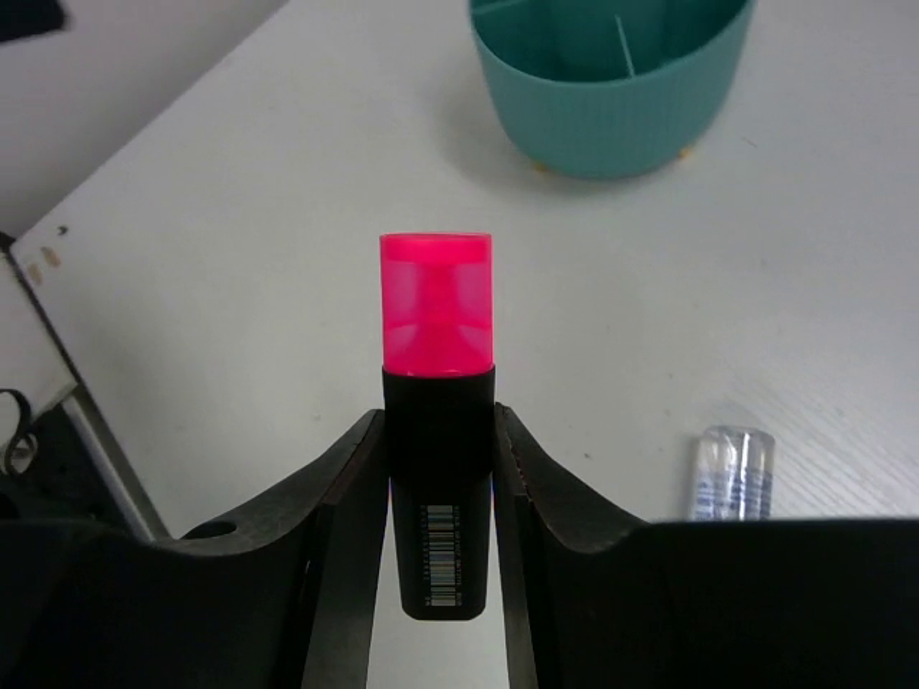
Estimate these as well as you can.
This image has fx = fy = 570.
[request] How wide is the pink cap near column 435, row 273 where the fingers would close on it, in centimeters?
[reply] approximately 2.5 centimeters
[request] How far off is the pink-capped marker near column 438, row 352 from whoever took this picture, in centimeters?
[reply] approximately 13.0 centimeters
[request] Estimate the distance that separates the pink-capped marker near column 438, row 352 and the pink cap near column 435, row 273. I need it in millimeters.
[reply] approximately 18 millimeters
